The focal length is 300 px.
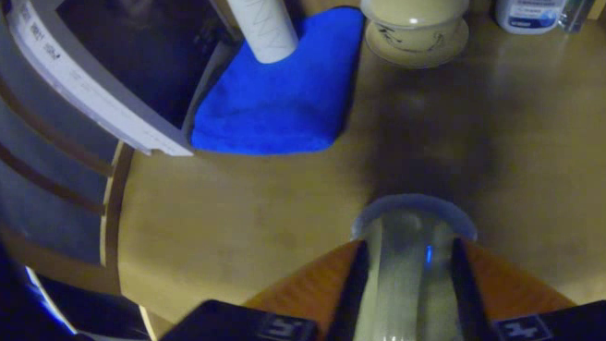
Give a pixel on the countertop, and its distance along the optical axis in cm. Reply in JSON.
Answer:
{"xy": [557, 159], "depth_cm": 13.8}

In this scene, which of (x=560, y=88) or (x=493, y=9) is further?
(x=493, y=9)

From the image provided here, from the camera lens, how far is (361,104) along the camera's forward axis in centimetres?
20.5

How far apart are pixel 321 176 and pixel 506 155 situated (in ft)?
0.400

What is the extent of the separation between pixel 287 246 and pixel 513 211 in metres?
0.143

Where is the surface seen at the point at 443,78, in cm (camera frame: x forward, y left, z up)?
(18.8, -10.0, 7.7)

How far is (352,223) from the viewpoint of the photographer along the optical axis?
17.9cm

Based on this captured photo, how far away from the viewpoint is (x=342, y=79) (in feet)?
0.697

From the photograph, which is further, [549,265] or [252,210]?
[252,210]

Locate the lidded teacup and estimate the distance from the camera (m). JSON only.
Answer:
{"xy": [416, 15], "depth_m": 0.157}

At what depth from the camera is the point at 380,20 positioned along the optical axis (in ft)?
0.559

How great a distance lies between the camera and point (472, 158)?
16.3 centimetres

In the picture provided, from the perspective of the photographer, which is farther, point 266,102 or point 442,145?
point 266,102

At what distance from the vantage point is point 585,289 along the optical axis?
106mm

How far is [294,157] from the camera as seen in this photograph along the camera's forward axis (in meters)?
0.210

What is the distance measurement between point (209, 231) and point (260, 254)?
4.9 cm

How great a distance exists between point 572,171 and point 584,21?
6.67 inches

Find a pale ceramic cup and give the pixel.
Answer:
(409, 279)

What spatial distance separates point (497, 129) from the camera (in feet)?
0.528

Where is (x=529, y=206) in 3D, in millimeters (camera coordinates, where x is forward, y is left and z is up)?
(139, -130, -31)
